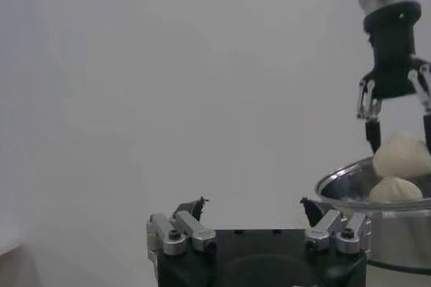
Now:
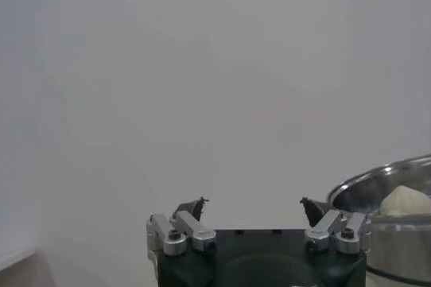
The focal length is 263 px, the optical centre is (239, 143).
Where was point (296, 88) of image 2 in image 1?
[287, 79]
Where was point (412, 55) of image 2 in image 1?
hidden
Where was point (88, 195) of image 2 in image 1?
[75, 188]
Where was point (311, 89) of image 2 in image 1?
[302, 80]
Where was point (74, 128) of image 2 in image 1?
[59, 119]
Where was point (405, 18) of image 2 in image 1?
hidden
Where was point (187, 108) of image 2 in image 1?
[176, 99]
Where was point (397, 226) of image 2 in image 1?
[385, 213]
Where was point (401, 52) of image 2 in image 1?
hidden
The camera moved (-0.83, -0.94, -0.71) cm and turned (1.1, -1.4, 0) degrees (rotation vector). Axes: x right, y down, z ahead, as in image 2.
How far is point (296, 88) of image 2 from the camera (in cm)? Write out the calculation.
Match in image 1: (287, 79)
Lens distortion: small
With the camera's turn undone = (287, 79) rotated by (-1.1, 1.4, 0) degrees = (293, 84)
Shift in y = 84 − 88 = -4 px, too small to triangulate
Depth ≈ 67.5 cm
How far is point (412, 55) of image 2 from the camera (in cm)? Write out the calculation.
Match in image 1: hidden, so can't triangulate
Depth ≈ 70.6 cm
